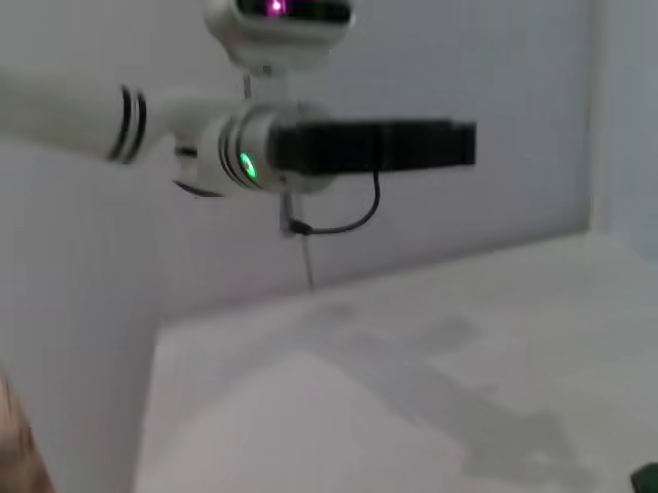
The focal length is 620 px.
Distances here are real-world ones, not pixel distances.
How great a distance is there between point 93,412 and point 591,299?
674 millimetres

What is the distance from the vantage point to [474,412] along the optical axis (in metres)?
0.518

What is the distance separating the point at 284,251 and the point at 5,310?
362 millimetres

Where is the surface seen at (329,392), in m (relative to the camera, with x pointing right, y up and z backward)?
(-0.006, -0.134, -0.576)

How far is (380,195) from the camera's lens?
827mm

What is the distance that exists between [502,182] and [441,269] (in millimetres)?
168

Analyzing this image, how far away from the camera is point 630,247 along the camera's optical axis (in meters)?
0.788

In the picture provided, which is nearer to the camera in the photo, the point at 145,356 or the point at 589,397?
the point at 589,397

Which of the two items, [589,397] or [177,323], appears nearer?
[589,397]

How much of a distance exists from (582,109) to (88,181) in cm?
63.3

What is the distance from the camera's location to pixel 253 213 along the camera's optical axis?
817 mm

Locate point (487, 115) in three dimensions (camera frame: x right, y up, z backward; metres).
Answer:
(0.199, 0.174, -0.819)

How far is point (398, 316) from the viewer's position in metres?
0.688

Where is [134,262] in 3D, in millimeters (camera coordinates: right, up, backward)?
(-262, -19, -812)

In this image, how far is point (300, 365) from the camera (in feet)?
2.061

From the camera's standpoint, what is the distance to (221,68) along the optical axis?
2.434ft

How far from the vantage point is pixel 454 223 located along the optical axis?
0.865 meters

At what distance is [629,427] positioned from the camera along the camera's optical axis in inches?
19.13

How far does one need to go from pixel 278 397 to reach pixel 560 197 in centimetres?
50.6

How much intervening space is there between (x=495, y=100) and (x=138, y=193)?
471 millimetres
